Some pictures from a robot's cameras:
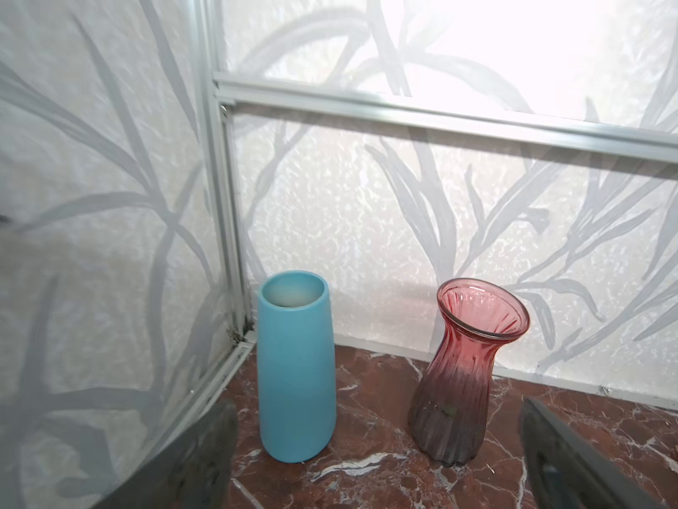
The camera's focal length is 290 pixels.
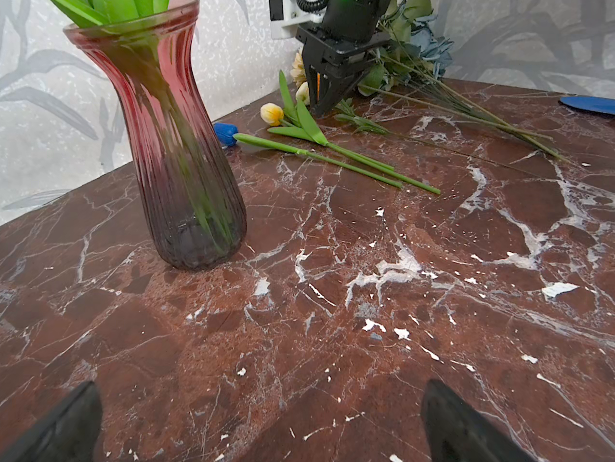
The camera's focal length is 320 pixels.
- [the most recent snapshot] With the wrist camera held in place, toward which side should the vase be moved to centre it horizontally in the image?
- right
